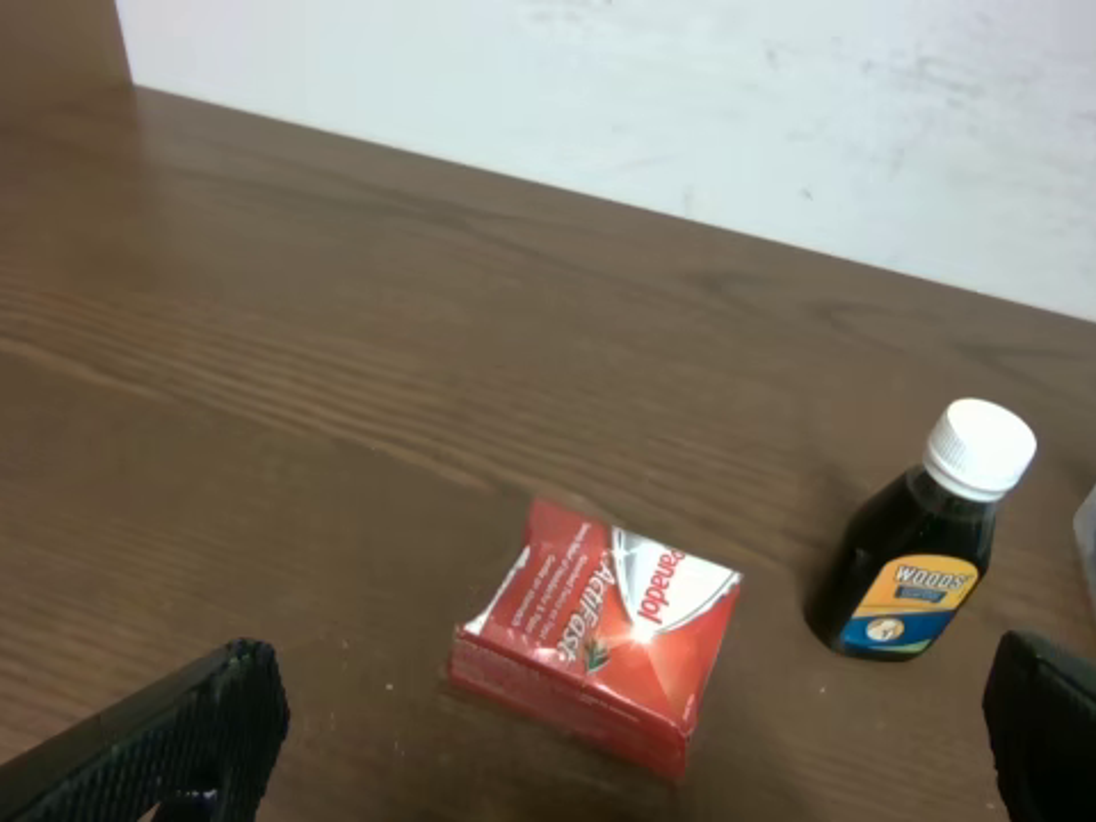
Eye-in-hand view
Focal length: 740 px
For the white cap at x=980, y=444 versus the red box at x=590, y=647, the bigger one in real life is the red box.
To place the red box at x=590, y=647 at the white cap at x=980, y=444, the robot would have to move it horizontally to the right in the image.
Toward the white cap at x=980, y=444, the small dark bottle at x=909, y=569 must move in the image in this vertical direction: up.
